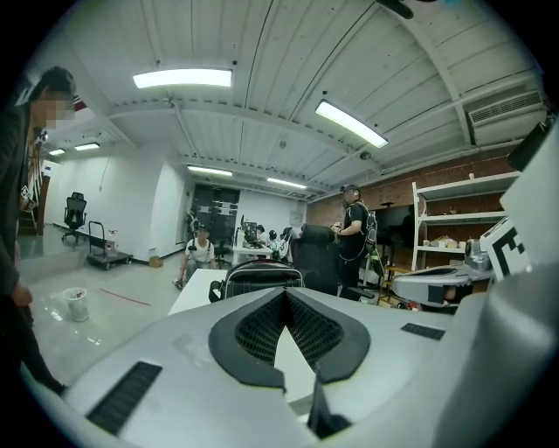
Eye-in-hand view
Question: From the camera, how far is the bag at (260, 276)?
Answer: Roughly 0.4 m

